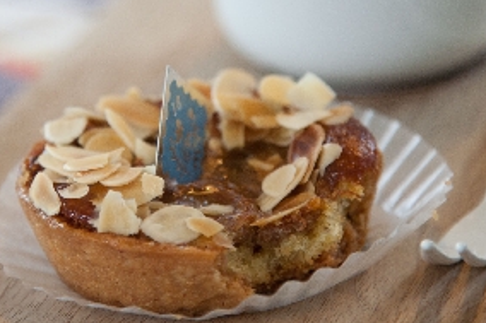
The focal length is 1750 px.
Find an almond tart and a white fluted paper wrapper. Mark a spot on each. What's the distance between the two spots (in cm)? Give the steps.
Almond tart: at (211, 219), depth ~ 36.2 cm
White fluted paper wrapper: at (385, 223), depth ~ 39.1 cm
Offset in the image plane ~ 4.0 cm
Depth offset = 39.1 - 36.2 = 2.9 cm
Distance = sqrt(offset in the image plane**2 + depth offset**2) = sqrt(4.0**2 + 2.9**2) = 4.9 cm
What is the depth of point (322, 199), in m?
0.371
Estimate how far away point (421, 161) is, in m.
0.409
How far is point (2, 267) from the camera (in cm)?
38.2
